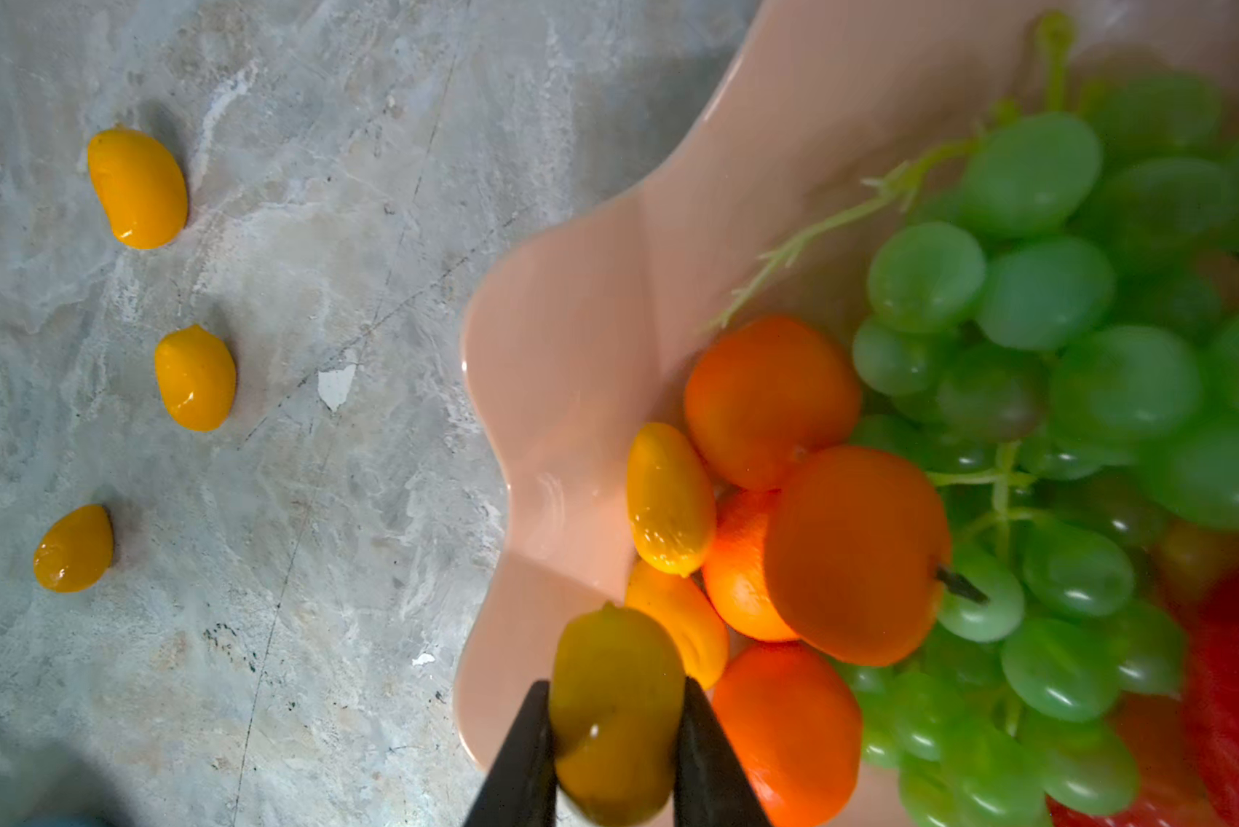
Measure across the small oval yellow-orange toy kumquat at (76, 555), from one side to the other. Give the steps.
Physical span ≈ 3.1 cm
Edges: (59, 520), (91, 585)
Apparent span = √((91 − 59)² + (585 − 520)²) = 72 px
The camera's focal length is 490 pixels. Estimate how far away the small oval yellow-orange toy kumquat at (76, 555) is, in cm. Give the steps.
Distance = focal length × physical span ÷ apparent span = 490 × 3.1 ÷ 72 = 21.1 cm
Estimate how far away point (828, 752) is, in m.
0.125
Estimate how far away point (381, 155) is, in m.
0.176
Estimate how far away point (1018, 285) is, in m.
0.084
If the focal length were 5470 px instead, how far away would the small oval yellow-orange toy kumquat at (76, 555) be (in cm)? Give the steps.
Distance = focal length × physical span ÷ apparent span = 5470 × 3.1 ÷ 72 = 235.5 cm
